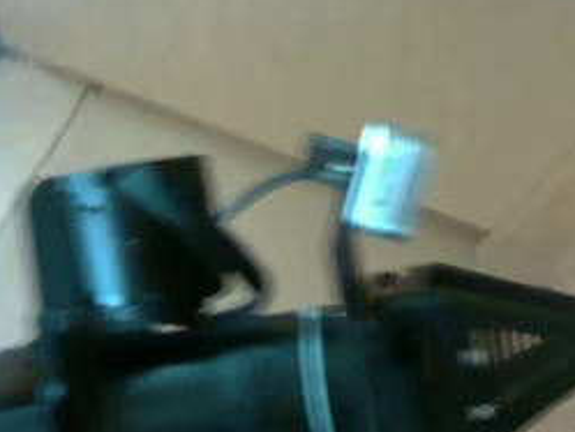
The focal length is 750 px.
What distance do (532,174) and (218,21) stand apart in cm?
44.7

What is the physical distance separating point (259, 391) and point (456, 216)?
877 mm

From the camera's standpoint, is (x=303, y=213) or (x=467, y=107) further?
(x=303, y=213)

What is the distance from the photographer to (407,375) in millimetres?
269

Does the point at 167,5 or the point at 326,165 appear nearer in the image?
the point at 326,165

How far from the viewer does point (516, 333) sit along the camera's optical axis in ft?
0.898

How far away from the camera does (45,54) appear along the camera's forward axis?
1150 millimetres

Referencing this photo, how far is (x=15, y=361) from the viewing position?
1.051ft

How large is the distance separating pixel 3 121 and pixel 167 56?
318 mm

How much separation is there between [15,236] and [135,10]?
38.2 cm

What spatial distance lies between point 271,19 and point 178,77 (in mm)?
218

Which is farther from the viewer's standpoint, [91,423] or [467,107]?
[467,107]

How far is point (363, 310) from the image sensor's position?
285 mm

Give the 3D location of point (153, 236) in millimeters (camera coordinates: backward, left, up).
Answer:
(-294, 48, -8)

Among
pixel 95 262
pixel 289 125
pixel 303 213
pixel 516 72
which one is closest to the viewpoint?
pixel 95 262

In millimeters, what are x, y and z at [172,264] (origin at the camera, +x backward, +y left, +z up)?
(-296, 41, -18)

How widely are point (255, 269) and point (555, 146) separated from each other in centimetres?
69.5

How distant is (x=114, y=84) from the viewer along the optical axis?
1148 mm

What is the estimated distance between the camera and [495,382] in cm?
27.2

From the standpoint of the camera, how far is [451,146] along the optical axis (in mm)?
987

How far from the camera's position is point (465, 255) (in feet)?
3.846

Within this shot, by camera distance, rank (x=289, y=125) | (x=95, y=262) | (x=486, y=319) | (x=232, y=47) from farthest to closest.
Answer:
(x=289, y=125), (x=232, y=47), (x=95, y=262), (x=486, y=319)

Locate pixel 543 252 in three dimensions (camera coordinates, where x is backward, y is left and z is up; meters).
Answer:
(-0.880, -0.314, -0.045)
